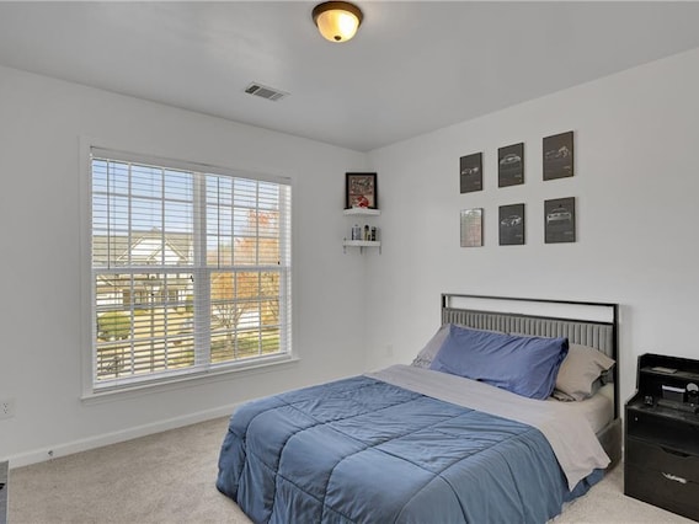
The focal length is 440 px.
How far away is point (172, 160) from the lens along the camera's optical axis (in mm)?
3535

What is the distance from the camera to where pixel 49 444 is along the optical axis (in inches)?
118

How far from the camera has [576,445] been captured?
7.61 ft

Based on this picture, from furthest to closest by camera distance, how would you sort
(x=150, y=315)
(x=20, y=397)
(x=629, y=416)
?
1. (x=150, y=315)
2. (x=20, y=397)
3. (x=629, y=416)

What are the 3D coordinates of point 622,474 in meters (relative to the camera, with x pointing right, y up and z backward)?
(1.66, -1.29, -2.64)

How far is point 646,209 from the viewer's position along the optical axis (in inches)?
108

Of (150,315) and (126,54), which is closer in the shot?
(126,54)

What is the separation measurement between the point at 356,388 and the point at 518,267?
63.4 inches

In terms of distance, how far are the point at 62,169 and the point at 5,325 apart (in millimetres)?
1072

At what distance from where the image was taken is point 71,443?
307 cm

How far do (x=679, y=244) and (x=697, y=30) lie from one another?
1.18 metres

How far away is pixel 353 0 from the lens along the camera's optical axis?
6.76 ft

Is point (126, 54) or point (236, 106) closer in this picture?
point (126, 54)

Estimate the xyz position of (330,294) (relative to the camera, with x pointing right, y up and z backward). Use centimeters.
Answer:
(-19, -33, -449)

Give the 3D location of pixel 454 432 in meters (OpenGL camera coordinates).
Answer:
(0.51, -0.82, -2.12)

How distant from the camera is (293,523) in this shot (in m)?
1.92

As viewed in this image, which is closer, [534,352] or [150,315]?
[534,352]

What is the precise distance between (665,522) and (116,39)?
12.6 ft

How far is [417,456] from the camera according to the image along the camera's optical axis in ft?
6.09

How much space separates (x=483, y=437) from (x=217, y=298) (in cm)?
253

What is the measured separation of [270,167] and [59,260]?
181cm

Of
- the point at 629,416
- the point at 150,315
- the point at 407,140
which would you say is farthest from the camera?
the point at 407,140

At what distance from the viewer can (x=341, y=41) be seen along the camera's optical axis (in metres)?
2.27
